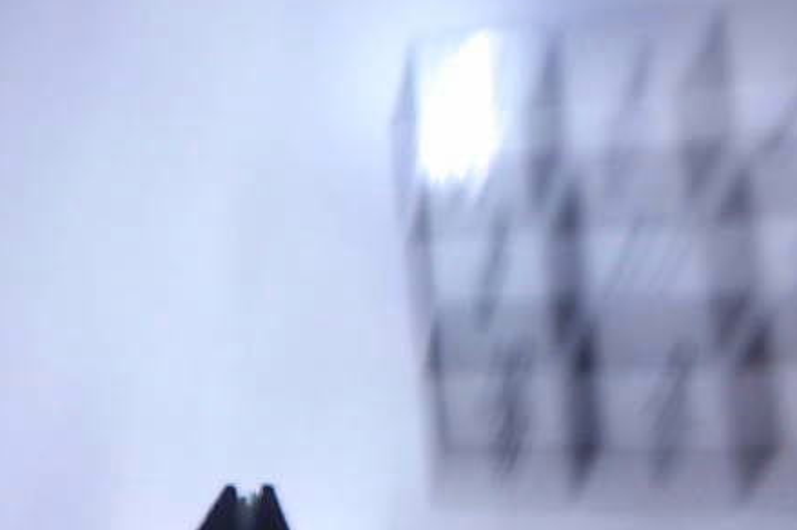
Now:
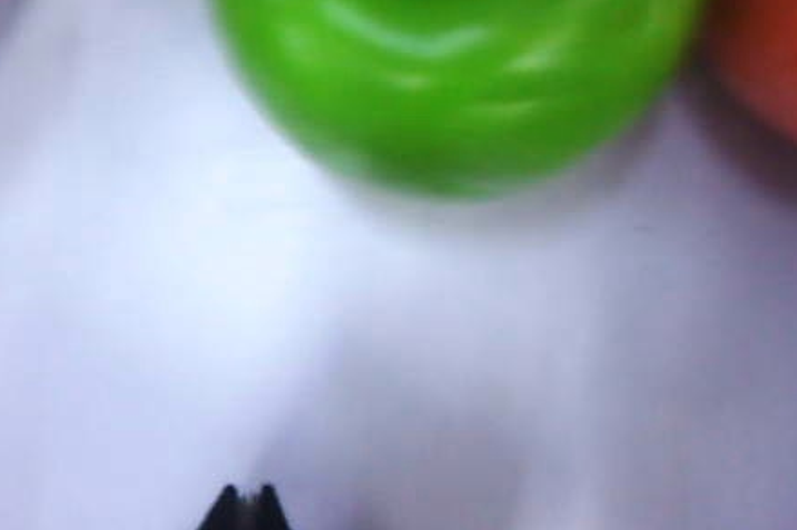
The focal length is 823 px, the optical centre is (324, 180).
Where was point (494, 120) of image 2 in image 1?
out of view
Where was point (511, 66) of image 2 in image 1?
out of view
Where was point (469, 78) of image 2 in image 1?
out of view
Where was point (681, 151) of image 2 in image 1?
out of view
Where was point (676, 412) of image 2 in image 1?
out of view
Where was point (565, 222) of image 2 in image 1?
out of view
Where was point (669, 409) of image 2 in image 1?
out of view
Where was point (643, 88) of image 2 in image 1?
out of view
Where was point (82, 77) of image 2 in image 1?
out of view
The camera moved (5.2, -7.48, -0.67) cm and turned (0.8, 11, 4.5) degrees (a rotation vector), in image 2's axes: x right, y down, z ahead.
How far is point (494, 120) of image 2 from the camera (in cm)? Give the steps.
Same point in image 1: out of view, so can't triangulate
Depth ≈ 11.6 cm
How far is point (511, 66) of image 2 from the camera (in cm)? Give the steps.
Same point in image 1: out of view, so can't triangulate
Depth ≈ 11.3 cm
